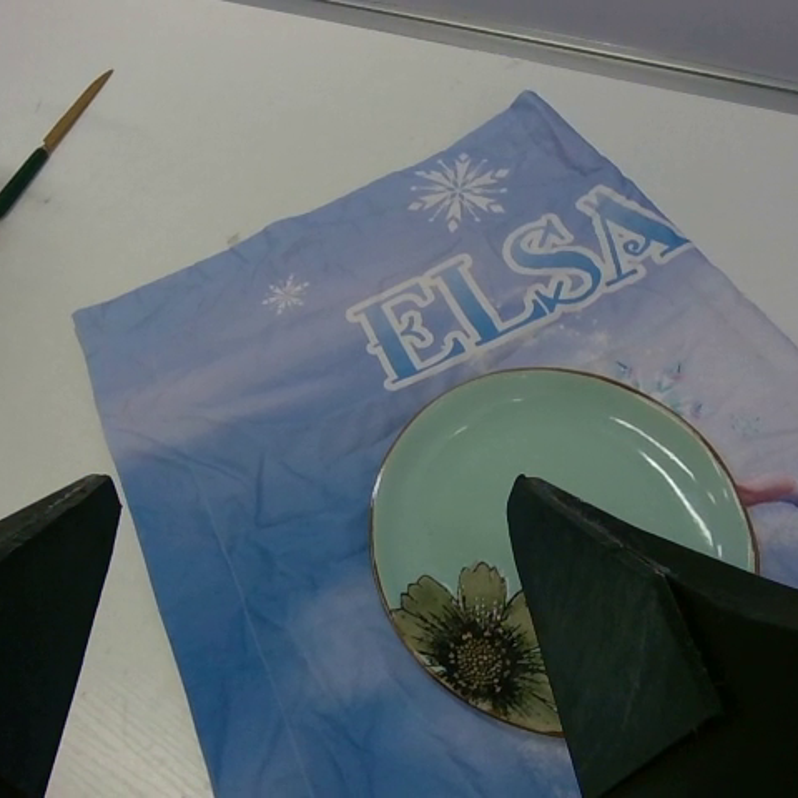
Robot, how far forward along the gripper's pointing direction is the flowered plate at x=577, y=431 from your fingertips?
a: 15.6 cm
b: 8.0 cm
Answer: a
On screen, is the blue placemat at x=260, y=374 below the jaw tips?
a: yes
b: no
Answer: b
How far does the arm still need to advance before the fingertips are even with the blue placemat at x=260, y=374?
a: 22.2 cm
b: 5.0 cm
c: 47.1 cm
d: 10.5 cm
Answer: a
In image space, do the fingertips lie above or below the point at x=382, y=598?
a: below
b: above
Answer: b
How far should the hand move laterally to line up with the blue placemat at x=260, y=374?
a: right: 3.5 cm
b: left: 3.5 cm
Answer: b
